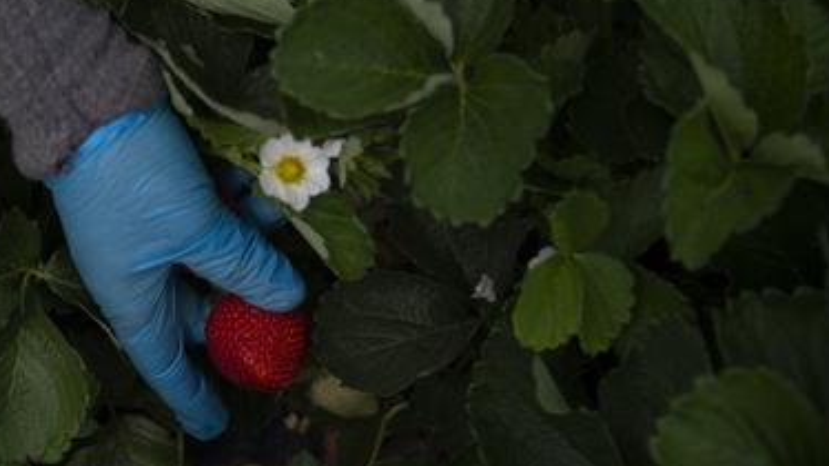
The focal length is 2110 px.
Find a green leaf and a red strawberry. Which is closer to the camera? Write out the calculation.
Green leaf: pixel (535, 449), depth ≈ 87.1 cm
Red strawberry: pixel (256, 345), depth ≈ 101.0 cm
Depths: 87.1 < 101.0
Closer: green leaf
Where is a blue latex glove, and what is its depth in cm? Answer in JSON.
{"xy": [149, 242], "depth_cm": 96.2}
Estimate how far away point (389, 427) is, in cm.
104.9
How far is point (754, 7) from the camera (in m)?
0.806
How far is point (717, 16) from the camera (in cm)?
81.2
